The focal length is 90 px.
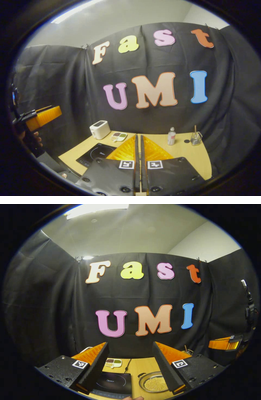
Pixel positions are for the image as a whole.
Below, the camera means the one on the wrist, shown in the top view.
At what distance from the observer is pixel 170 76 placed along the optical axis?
0.655 metres

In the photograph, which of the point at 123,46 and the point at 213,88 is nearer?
the point at 213,88

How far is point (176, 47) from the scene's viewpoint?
589 millimetres

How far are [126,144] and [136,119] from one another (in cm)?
77.2

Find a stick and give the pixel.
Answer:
[195,129]

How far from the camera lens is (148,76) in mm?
734

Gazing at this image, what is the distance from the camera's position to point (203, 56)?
49.5 centimetres

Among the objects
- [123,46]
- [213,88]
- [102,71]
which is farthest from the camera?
[102,71]

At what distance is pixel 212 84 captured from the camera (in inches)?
19.99

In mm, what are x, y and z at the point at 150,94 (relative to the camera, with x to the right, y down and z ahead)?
(177, -34, 749)

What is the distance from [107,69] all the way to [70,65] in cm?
55.5

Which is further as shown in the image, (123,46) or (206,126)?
(123,46)

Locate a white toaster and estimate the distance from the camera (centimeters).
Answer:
(100, 129), 80.0 centimeters

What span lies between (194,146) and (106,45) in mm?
1519

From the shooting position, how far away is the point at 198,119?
1.984 feet

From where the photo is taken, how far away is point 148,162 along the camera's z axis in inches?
2.35

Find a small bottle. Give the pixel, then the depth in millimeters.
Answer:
(171, 136), 559 millimeters

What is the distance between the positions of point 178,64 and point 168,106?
42.6 centimetres

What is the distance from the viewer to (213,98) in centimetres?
51.8

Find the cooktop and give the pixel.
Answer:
(96, 154)

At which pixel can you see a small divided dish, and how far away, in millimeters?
(118, 135), 828 millimeters

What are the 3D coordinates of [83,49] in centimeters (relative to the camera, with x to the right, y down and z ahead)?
(-76.9, -85.9, 104.4)
